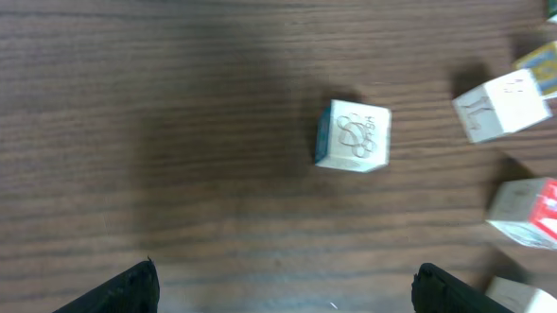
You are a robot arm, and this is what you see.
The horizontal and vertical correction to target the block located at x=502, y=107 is 121 millimeters right and 29 millimeters up.
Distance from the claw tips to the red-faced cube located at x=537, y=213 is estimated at 152 millimeters.
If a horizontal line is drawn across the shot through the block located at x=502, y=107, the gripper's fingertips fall below it.
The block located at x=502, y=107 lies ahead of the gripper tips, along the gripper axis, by 98 millimeters.
